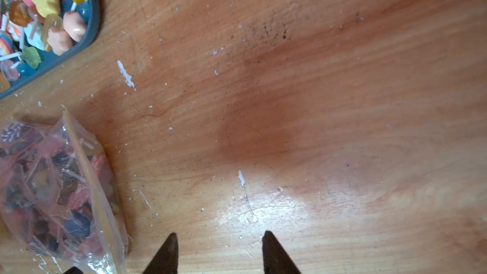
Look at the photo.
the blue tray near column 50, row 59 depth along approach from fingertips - 5.8 inches
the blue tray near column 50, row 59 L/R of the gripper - left
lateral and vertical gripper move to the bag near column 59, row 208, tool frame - 6.9 inches to the left; 2.5 inches down
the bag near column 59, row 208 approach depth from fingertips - 3.2 inches
